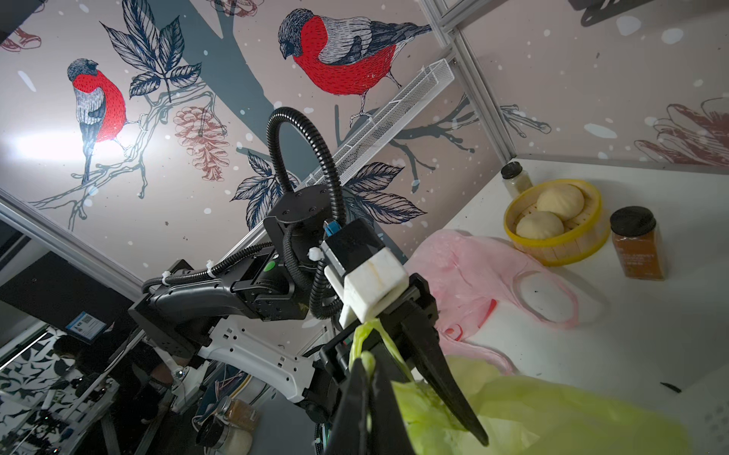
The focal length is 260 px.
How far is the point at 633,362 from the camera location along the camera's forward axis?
0.33 meters

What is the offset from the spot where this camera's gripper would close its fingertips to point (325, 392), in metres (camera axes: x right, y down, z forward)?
(-0.078, 0.251, 0.398)

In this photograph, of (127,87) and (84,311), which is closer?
(127,87)

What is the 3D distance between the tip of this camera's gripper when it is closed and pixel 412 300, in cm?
12.5

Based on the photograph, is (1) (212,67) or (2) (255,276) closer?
(2) (255,276)

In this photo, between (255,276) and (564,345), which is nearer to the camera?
(255,276)

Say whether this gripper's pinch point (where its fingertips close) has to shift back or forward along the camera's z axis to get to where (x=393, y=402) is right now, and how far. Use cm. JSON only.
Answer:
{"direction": "back", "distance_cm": 2.1}

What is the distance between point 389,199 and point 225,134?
47.1 cm

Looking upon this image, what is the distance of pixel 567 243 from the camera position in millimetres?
446

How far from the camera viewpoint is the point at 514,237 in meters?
0.51

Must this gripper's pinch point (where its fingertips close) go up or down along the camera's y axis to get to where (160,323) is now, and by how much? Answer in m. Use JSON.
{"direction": "down", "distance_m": 0.083}

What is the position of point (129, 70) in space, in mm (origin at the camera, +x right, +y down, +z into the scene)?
(-511, -311, 552)

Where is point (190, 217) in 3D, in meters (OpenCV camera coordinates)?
(-0.453, -0.019, 0.660)

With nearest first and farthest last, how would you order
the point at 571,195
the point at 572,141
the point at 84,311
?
the point at 571,195
the point at 572,141
the point at 84,311

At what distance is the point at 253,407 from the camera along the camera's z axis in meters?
0.75

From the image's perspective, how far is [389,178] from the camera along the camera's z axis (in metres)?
0.78

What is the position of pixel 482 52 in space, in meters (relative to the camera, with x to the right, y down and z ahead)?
(0.309, -0.426, 0.679)

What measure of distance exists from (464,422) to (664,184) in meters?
0.58

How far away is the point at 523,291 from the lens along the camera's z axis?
0.49 metres

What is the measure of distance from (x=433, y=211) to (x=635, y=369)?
1.884 ft

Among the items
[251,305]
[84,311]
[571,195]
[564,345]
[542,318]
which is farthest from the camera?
[84,311]

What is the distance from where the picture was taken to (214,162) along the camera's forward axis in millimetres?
643

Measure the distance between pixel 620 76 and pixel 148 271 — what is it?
3.692ft

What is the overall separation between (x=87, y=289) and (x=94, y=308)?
0.06 m

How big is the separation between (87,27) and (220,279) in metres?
0.60

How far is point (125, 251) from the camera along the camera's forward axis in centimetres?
63.9

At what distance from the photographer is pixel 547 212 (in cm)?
49.2
